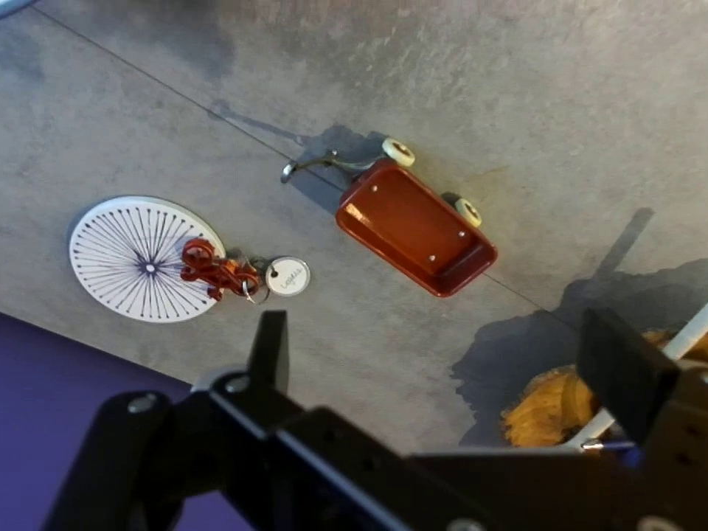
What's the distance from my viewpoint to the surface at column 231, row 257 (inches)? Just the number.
14.6
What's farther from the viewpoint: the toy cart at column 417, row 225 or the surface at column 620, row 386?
toy cart at column 417, row 225
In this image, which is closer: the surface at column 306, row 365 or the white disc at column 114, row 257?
white disc at column 114, row 257
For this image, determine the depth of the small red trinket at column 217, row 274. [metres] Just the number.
0.359
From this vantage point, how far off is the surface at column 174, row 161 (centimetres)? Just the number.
32.6
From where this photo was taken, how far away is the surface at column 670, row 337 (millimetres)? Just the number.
368
